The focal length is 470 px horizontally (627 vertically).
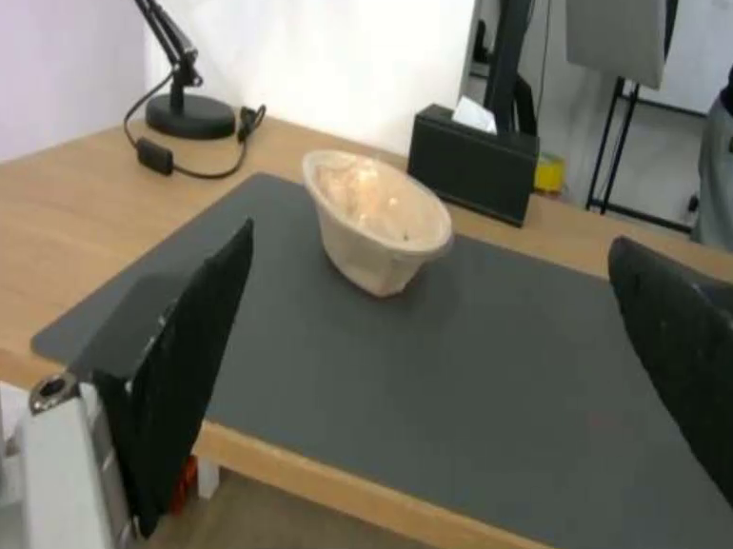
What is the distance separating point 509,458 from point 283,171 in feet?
1.648

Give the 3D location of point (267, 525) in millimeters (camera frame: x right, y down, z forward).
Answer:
(-263, 501, 1261)

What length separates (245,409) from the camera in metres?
0.345

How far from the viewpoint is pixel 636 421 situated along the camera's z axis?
1.314ft

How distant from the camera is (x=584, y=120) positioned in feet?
9.929

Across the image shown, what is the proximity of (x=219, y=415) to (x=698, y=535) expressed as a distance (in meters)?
0.349

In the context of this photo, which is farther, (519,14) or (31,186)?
(519,14)

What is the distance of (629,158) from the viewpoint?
285.8 cm

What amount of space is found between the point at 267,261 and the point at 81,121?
78.0 centimetres

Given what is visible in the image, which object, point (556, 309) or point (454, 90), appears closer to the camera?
point (556, 309)

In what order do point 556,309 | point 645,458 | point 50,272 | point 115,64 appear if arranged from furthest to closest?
point 115,64 → point 556,309 → point 50,272 → point 645,458

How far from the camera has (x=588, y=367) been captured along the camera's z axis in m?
0.451

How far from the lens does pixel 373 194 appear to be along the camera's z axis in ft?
1.867

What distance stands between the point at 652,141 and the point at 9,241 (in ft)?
10.603

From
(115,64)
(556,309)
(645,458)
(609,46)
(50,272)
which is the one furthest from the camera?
(609,46)

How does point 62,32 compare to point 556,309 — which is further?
point 62,32

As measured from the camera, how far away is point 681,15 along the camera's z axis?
2.367 m

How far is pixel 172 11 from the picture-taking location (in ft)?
3.159

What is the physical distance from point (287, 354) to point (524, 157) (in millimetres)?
456

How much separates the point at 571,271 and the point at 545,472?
33.0cm

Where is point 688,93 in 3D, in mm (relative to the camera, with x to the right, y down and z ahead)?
(1824, -768, 2461)

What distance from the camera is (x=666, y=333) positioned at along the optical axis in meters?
0.105

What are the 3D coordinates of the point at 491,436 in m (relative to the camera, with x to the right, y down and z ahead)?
(0.099, 0.095, 0.362)
